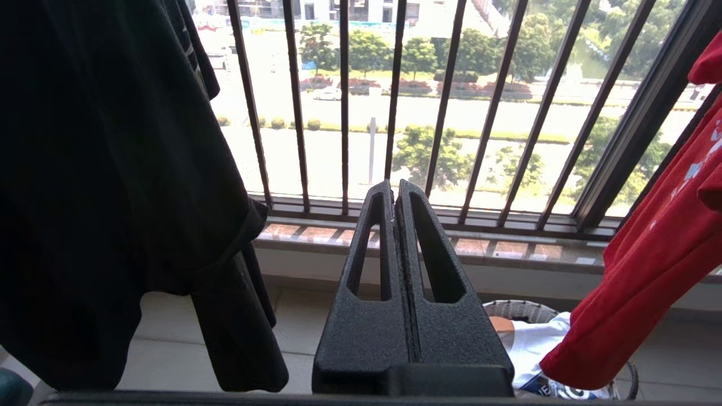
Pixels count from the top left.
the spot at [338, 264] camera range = 1.2 m
